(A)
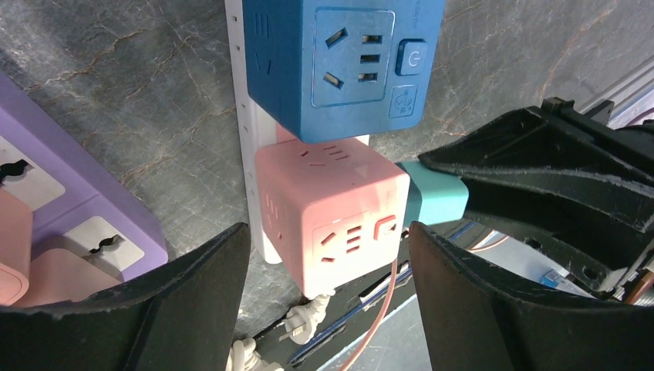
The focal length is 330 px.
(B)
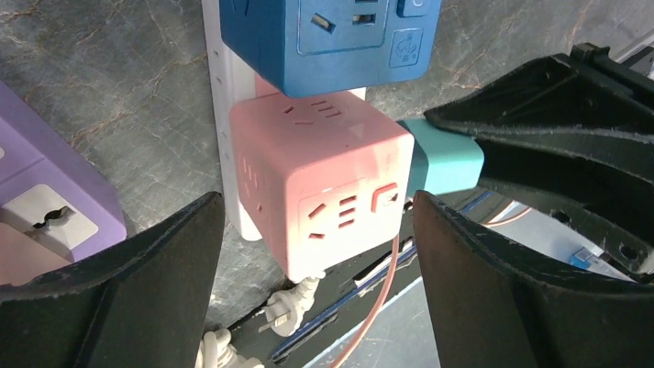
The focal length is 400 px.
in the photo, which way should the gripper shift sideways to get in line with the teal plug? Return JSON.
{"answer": "right"}
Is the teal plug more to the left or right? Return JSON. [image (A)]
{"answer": "right"}
